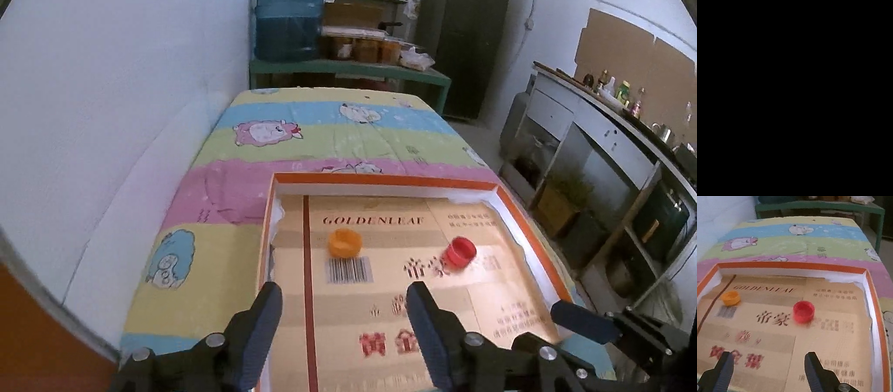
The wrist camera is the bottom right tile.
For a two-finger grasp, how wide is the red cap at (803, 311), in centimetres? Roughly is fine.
3 centimetres
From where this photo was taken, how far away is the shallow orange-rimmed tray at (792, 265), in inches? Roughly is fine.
12 inches
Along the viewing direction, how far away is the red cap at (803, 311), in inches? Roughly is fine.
9 inches
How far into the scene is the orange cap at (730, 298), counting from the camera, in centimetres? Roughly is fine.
27 centimetres
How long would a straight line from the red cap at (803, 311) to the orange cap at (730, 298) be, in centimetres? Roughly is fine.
12 centimetres
